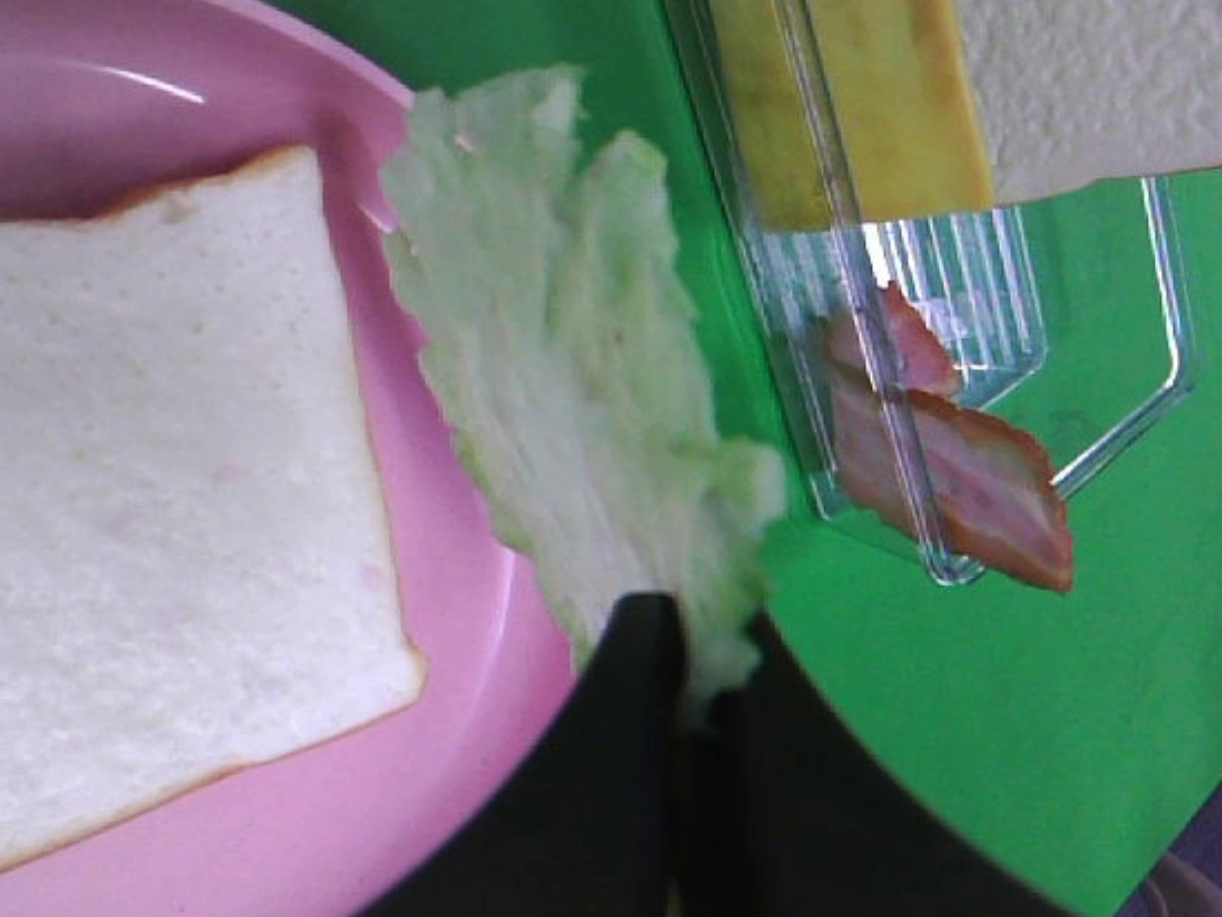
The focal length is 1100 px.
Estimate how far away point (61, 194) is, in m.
0.192
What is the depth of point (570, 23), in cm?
25.9
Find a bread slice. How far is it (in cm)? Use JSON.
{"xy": [188, 622], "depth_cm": 18.9}
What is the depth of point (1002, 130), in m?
0.333
